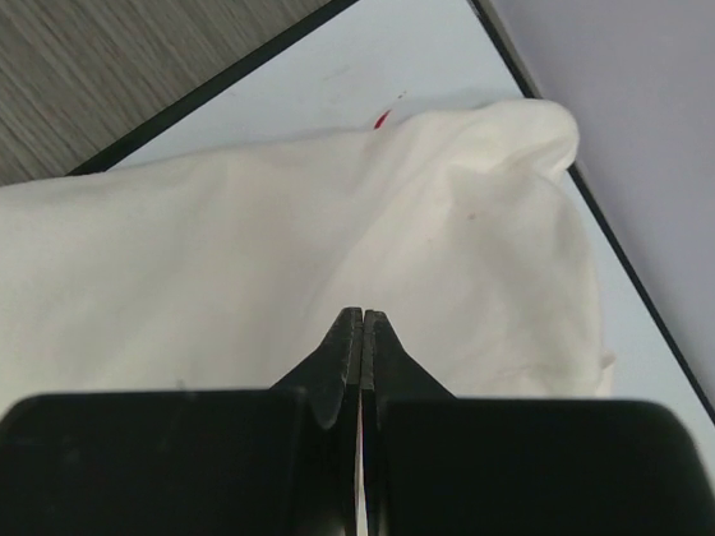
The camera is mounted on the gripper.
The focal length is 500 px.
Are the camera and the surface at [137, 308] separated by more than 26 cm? nope
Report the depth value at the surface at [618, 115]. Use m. Depth: 0.236 m.
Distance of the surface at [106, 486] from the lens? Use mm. Its depth is about 32 mm.
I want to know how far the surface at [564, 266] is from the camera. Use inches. 7.3 in or so.
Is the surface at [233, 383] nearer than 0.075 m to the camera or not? nope
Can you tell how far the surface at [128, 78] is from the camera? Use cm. 17.2 cm, roughly.
